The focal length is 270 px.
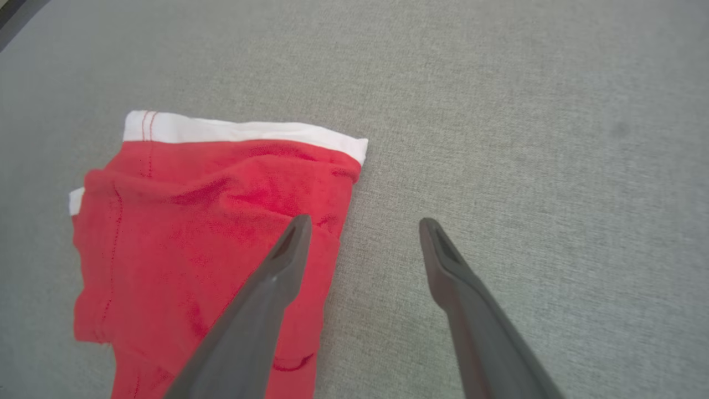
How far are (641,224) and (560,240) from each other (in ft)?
0.15

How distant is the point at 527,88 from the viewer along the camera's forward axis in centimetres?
18.2

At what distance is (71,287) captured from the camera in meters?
0.19

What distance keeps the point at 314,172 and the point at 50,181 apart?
0.845ft

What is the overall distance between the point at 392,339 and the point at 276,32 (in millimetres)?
259

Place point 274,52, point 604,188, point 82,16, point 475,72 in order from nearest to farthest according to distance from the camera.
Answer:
point 604,188
point 475,72
point 274,52
point 82,16

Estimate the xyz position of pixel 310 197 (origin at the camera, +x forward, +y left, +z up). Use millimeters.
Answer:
(138, 22, 0)

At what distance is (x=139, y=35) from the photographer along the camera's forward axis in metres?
0.28

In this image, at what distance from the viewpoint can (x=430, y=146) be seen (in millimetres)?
176

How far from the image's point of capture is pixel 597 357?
0.13m

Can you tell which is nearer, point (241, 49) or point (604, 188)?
point (604, 188)

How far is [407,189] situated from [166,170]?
0.14 meters

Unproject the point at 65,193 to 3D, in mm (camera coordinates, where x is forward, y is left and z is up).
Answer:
(217, 240, 3)

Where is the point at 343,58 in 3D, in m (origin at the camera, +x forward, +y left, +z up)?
(0.218, 0.009, 0.111)

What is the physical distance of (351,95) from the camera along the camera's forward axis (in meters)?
0.20

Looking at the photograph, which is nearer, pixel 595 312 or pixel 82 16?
pixel 595 312

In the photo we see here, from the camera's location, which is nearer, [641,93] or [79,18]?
[641,93]

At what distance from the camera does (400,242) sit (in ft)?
0.52

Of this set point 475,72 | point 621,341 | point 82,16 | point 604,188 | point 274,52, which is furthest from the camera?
point 82,16

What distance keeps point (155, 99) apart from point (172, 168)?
0.13m

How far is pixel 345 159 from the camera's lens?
15.1 cm

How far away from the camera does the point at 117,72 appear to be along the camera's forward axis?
258mm

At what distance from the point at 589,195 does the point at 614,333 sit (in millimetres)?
71
